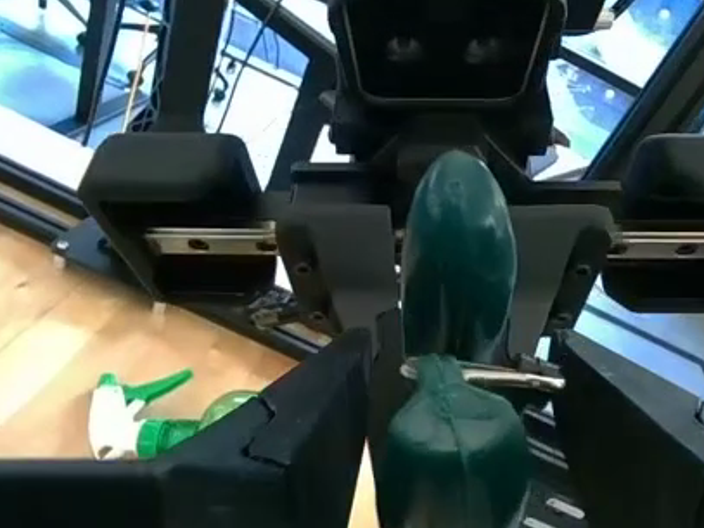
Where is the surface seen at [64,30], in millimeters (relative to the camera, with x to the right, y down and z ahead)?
(-1368, -1121, 2790)

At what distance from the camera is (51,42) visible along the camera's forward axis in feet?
8.916

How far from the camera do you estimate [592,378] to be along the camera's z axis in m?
0.082

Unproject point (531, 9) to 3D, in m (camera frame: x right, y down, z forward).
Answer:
(0.039, -0.055, 0.117)

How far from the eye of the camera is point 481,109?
5.95 inches

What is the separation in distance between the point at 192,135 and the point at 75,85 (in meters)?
2.757

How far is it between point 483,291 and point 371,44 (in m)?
0.078

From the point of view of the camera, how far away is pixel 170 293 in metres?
0.182

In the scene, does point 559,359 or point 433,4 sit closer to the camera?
point 559,359

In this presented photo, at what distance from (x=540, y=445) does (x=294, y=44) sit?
803 mm

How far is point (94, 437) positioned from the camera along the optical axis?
0.451 meters

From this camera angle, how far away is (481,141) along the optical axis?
0.487ft

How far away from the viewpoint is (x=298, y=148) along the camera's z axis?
1.081 m

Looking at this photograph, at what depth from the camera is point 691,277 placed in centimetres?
16.9

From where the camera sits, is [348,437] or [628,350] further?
[628,350]

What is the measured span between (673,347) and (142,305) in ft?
9.773

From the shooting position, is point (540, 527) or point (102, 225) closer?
point (102, 225)

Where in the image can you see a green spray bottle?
(154, 440)
